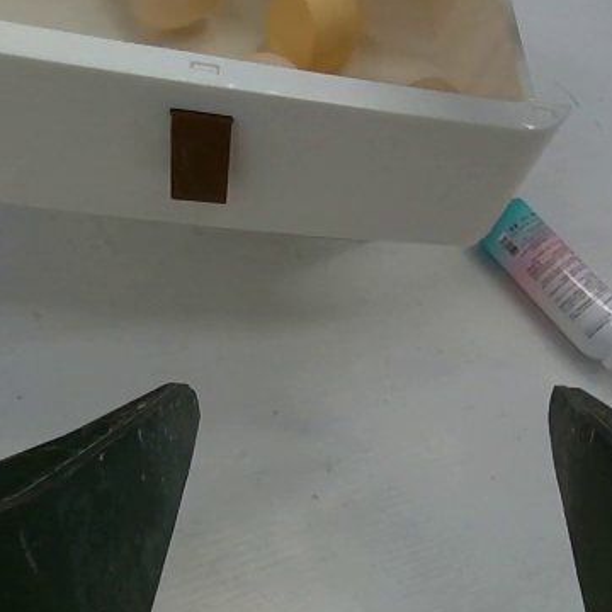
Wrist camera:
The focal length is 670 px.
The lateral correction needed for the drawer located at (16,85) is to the left.
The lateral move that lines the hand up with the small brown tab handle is 61 mm left.
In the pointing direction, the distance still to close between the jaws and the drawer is 106 mm.
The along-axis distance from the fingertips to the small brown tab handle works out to 109 mm.
